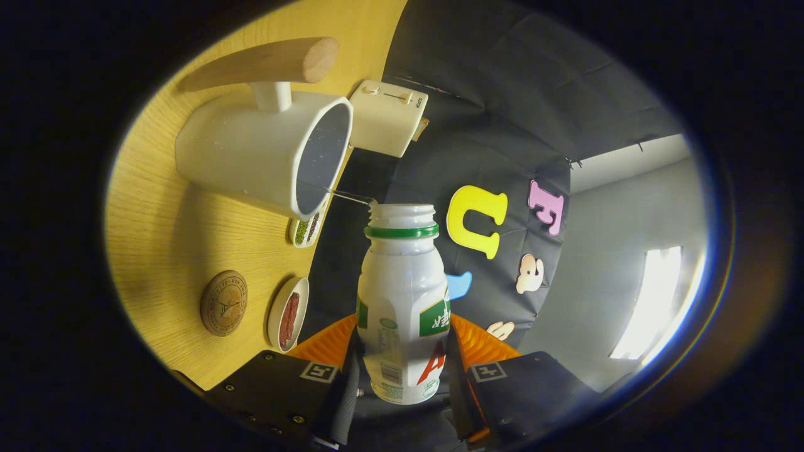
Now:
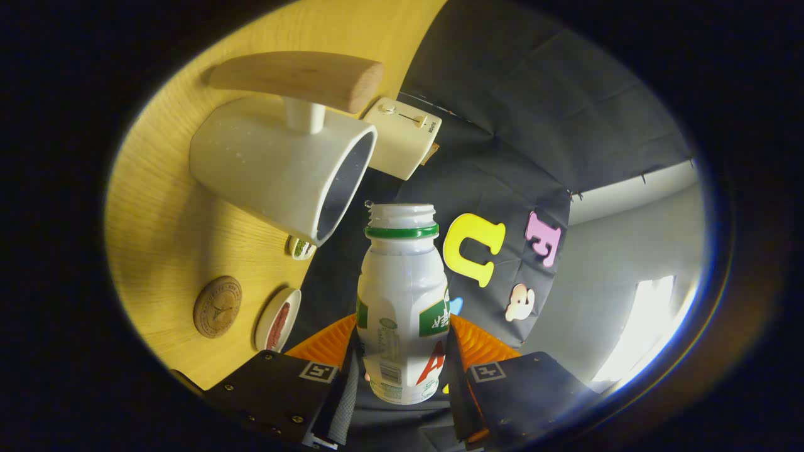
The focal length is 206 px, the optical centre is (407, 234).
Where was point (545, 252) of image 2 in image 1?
[550, 220]
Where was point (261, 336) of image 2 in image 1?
[273, 330]
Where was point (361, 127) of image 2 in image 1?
[331, 99]
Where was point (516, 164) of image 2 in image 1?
[510, 134]
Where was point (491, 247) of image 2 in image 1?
[495, 218]
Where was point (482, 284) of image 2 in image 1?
[490, 256]
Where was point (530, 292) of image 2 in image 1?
[539, 263]
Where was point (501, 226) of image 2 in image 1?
[503, 196]
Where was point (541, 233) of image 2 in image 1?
[544, 201]
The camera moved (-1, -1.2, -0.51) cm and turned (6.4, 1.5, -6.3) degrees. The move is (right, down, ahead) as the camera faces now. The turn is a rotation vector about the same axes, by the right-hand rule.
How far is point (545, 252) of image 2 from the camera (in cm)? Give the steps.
In image 1: (550, 220)
Lens distortion: too large to triangulate
Depth by eye ~ 114.3 cm
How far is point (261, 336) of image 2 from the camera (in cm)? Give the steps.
In image 1: (273, 330)
Lens distortion: too large to triangulate
Depth by eye ~ 24.8 cm
